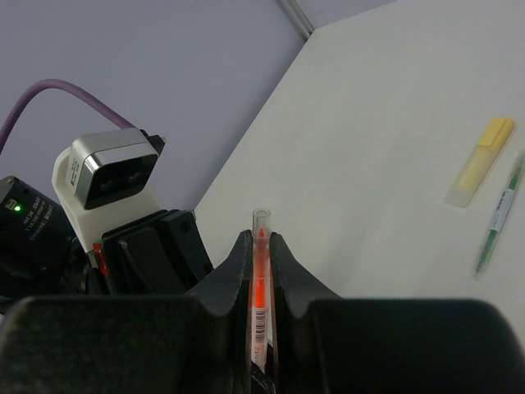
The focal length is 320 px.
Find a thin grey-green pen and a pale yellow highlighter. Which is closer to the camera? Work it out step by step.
Thin grey-green pen: at (505, 201), depth ~ 32.0 cm
Pale yellow highlighter: at (490, 143), depth ~ 35.3 cm
Comparison: 32.0 < 35.3
Closer: thin grey-green pen
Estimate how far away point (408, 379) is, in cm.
2.9
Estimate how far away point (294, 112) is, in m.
0.70
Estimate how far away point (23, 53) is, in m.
0.55
